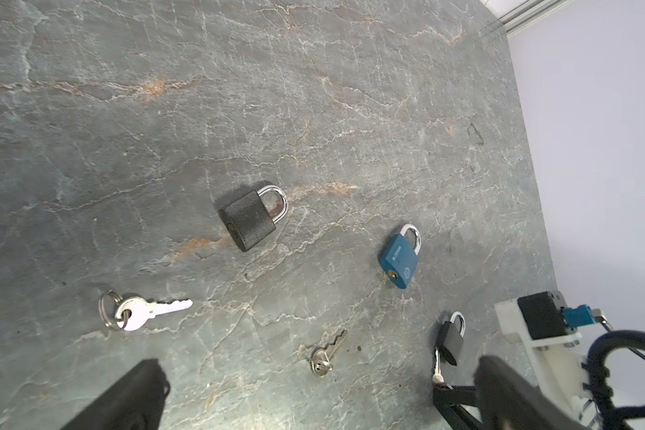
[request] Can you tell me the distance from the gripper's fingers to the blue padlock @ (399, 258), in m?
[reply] Something like 0.222 m.
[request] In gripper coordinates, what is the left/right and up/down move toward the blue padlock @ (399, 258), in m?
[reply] The sideways and vertical offset from the gripper's axis to the blue padlock @ (399, 258) is 0.085 m to the right and 0.093 m down.
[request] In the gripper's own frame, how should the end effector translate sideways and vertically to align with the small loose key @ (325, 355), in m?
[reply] In the gripper's own frame, pointing the fingers straight at the small loose key @ (325, 355) calls for a shift of 0.012 m to the right and 0.124 m down.
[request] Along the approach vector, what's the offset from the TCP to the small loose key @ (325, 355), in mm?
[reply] Looks like 107 mm.
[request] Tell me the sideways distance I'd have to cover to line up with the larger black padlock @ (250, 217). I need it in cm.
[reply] 4.1 cm to the left, more or less.
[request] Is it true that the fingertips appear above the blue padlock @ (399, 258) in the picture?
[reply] No.
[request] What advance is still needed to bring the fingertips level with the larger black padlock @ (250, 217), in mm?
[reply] Around 127 mm forward.
